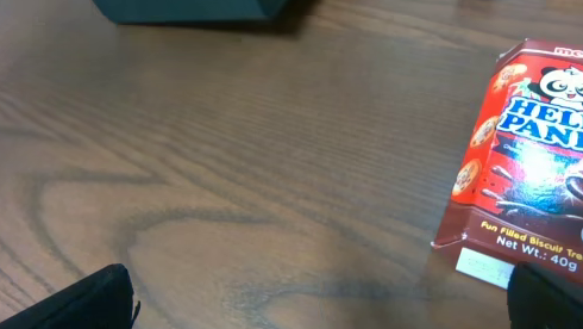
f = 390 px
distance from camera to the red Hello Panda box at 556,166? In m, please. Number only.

0.169

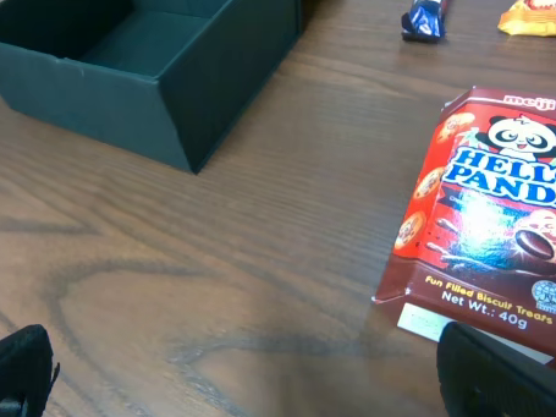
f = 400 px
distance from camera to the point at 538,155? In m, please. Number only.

0.201

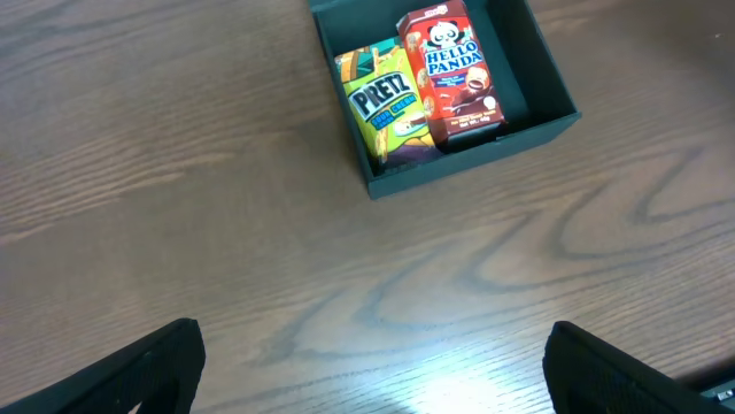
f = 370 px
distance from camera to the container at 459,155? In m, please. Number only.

0.331

